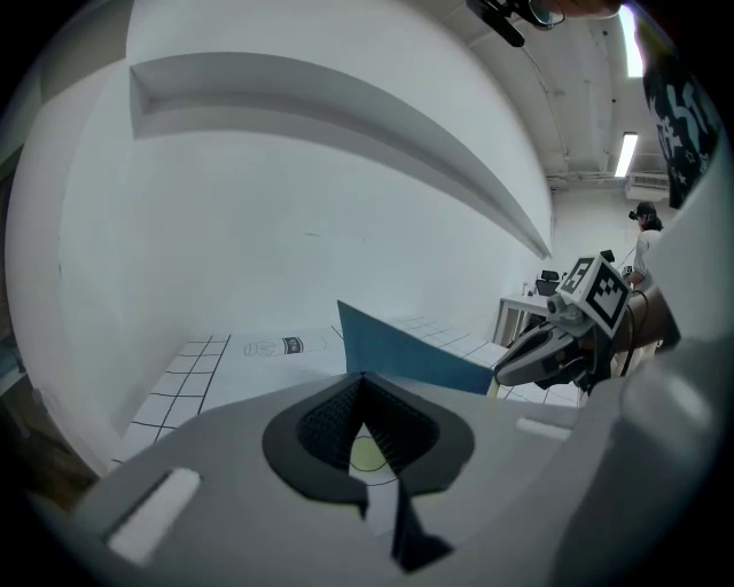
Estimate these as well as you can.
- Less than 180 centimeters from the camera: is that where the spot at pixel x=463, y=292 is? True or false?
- True
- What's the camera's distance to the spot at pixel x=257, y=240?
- The spot at pixel x=257, y=240 is at a depth of 40.4 centimeters.
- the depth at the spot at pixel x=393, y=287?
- The camera is separated from the spot at pixel x=393, y=287 by 65.3 centimeters.
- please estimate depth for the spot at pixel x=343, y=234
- Looking through the camera, the spot at pixel x=343, y=234 is about 51.9 centimeters away.
